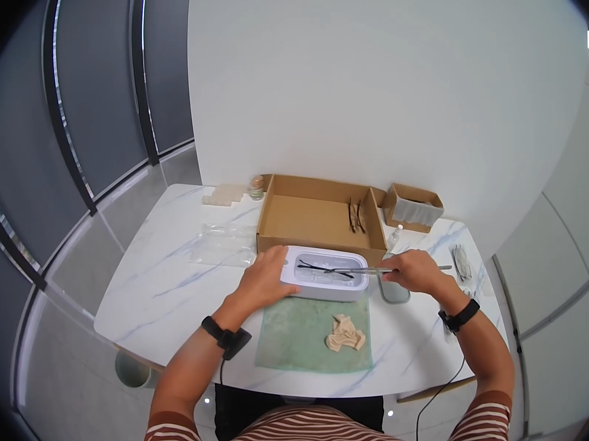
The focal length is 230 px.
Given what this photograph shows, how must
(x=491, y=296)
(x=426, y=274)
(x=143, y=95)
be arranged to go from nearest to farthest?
(x=426, y=274), (x=491, y=296), (x=143, y=95)

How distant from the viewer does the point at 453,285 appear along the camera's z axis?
1.052ft

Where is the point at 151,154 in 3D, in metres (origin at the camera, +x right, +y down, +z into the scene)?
(-1.675, -0.776, 2.193)

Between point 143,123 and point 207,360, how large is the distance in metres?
2.52

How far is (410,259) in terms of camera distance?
0.38 meters

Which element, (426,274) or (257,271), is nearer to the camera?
(426,274)

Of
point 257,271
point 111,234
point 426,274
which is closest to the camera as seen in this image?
point 426,274

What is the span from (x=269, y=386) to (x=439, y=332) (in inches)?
17.16

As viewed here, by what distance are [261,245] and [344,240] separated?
24.1cm

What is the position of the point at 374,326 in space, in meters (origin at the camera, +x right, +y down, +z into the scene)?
(0.184, 0.249, 0.466)

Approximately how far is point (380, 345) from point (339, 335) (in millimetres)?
105

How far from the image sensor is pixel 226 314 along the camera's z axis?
1.162ft

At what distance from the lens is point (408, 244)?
25.65 inches

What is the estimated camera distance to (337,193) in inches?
29.03

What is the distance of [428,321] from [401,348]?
11.7 cm

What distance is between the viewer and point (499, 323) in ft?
1.43

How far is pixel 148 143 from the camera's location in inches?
82.95

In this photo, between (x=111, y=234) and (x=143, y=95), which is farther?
(x=143, y=95)

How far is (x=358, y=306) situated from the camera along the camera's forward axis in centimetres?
49.9

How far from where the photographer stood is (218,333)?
0.33m

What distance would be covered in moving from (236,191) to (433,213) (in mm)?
661

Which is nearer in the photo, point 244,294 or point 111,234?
point 244,294

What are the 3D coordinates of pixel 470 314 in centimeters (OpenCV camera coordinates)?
(29.5, 15.8, 27.2)
